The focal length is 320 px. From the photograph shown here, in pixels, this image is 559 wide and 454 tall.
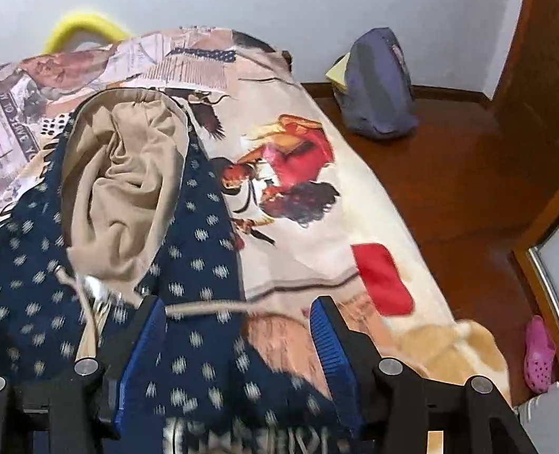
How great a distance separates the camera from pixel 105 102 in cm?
31.8

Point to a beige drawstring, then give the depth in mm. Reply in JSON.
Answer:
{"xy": [208, 309], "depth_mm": 216}

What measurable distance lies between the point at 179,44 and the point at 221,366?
1.679 feet

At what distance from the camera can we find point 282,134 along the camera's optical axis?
1.349 feet

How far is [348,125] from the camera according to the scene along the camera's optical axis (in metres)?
1.263

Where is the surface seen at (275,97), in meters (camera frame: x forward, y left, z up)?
(0.450, 0.002, 0.189)

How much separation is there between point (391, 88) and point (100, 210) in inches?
47.91

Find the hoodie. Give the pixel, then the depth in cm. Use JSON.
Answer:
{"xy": [34, 297], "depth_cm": 20.1}

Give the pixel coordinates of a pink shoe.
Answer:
[539, 350]

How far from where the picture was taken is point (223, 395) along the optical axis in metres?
0.193

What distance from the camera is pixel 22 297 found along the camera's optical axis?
0.194m

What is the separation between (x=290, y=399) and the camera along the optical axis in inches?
7.63

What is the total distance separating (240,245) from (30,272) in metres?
0.189

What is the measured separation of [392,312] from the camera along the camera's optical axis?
0.302m

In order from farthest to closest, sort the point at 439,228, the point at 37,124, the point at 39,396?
the point at 439,228, the point at 37,124, the point at 39,396

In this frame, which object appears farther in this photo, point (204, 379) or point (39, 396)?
point (204, 379)

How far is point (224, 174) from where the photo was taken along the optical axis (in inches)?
15.23

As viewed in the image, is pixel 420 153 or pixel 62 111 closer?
pixel 62 111

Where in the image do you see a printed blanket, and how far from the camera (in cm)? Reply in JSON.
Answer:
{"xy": [297, 213], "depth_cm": 36.8}

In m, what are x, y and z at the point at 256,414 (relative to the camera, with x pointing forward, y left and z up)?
(0.190, 0.012, -0.124)

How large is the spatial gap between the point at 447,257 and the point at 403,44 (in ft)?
3.306

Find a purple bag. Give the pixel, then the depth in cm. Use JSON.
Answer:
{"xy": [376, 87], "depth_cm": 116.1}
